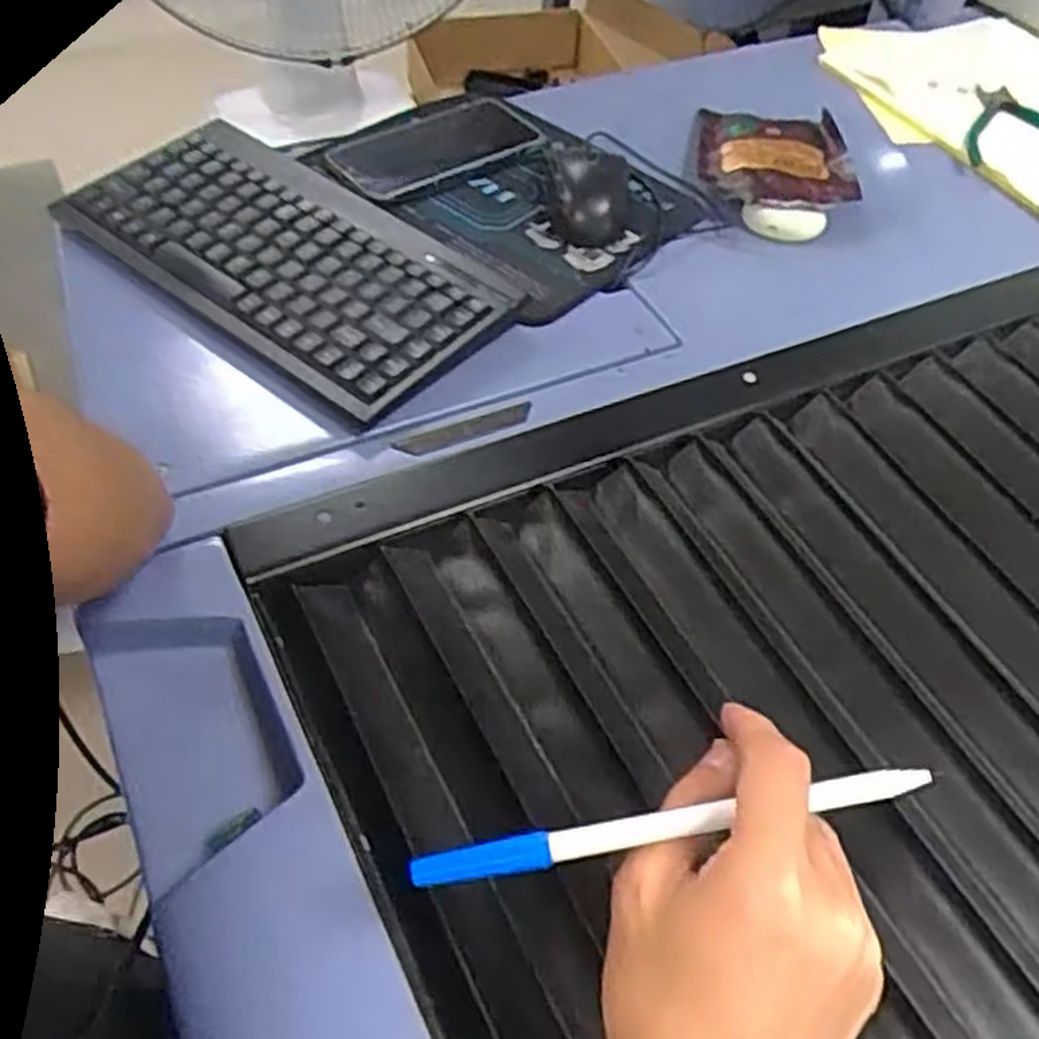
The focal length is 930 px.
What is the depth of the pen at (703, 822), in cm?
30.5
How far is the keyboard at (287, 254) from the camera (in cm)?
60.4
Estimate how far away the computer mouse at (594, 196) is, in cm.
67.6
